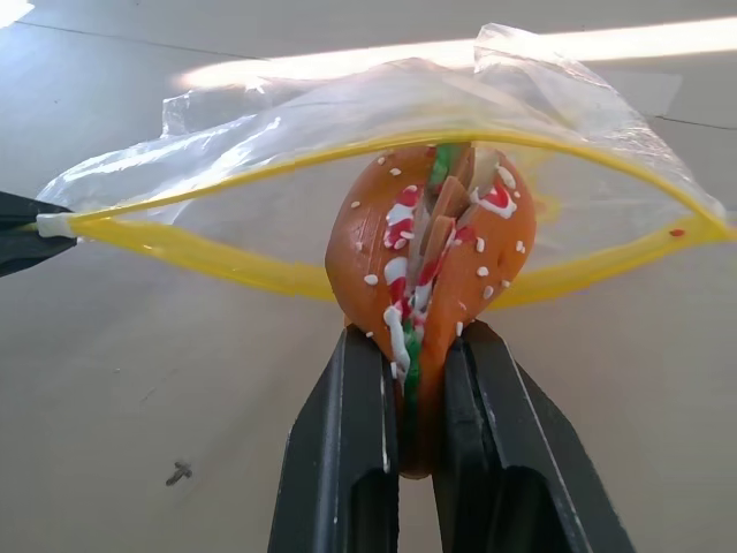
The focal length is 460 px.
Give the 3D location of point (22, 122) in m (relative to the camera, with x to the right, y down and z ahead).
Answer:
(-0.241, -0.110, 0.323)

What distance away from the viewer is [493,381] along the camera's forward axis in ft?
0.214

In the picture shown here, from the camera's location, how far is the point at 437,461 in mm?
68

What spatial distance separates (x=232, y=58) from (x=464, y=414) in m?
0.323

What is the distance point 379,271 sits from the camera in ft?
0.254

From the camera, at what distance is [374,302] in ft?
0.247

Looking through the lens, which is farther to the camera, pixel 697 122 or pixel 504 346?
pixel 697 122

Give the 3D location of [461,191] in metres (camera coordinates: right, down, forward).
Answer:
(0.019, -0.016, 0.086)

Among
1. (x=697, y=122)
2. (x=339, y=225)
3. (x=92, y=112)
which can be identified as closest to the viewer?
(x=339, y=225)

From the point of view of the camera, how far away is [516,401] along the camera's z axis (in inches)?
2.48

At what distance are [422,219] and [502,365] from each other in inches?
1.16

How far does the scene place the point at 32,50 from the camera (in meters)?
0.405

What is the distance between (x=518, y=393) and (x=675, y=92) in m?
0.204

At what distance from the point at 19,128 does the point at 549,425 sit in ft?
1.281

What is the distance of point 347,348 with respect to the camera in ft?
0.234

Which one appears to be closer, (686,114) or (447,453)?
(447,453)

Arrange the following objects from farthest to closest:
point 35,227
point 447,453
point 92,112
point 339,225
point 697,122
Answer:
point 92,112 > point 697,122 > point 35,227 > point 339,225 > point 447,453

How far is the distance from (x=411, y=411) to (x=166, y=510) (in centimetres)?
10.7

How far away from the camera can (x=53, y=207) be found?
0.132m

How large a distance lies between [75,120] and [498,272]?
1.097 ft

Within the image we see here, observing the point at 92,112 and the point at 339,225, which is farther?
the point at 92,112

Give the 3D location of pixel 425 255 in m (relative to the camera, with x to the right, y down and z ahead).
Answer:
(0.011, -0.004, 0.077)

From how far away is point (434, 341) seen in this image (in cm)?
7.1
